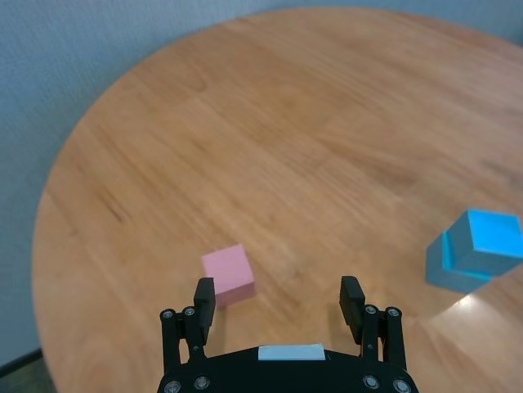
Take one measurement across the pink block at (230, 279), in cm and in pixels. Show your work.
Real size ≈ 3.8 cm
Opposite edges: (220, 250), (238, 301)
Size in the image = √((238 − 220)² + (301 − 250)²) = 54 px
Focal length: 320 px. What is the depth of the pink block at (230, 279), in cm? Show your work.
Depth = focal length × real size ÷ size in the image = 320 × 3.8 ÷ 54 = 22.5 cm
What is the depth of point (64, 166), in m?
0.309
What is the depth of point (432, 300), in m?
0.229
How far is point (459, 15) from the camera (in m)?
0.705
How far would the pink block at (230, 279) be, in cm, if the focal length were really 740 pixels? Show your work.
Depth = focal length × real size ÷ size in the image = 740 × 3.8 ÷ 54 = 52.1 cm
